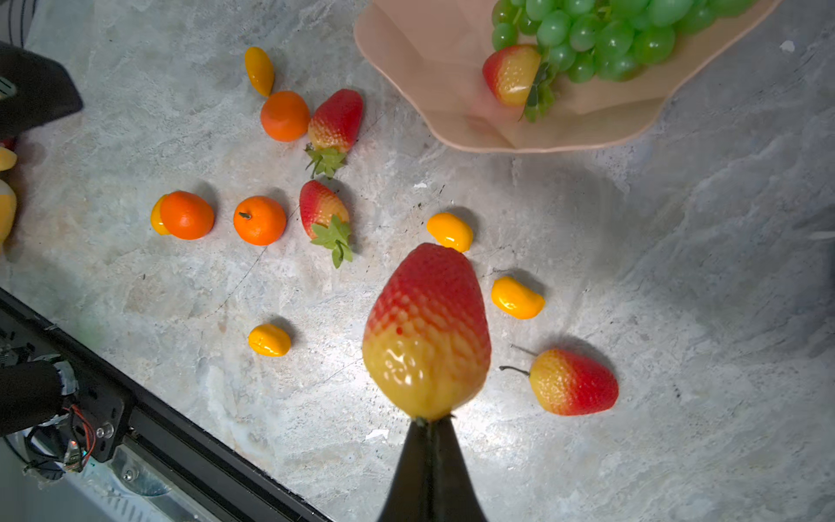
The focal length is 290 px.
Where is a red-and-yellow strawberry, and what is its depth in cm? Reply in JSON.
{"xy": [517, 73], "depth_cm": 20.5}
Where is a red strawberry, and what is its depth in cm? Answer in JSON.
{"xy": [326, 218], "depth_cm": 24.1}
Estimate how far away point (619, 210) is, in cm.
22.3
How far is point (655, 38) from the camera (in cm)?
16.1
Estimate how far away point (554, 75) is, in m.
0.206
